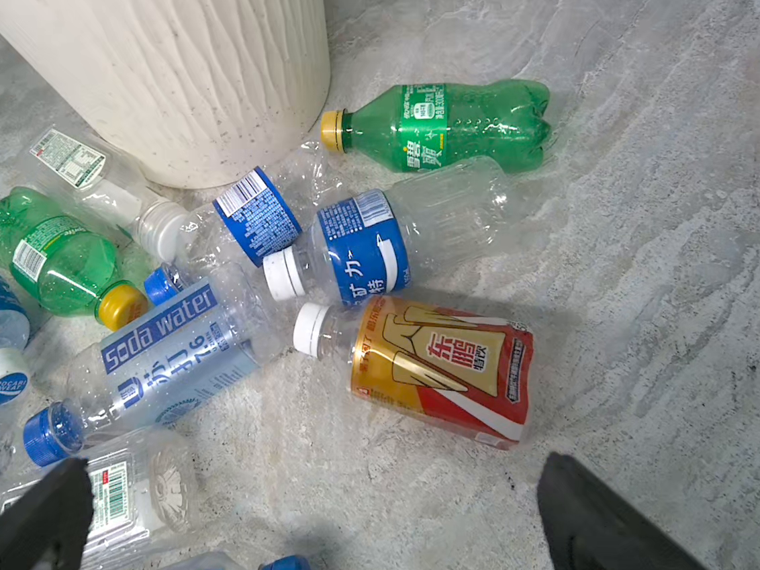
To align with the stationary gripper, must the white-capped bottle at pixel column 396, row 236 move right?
no

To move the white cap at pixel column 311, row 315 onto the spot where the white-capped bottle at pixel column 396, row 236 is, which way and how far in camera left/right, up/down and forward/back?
right by 2.0 inches, then up by 1.7 inches, then back by 0.1 inches

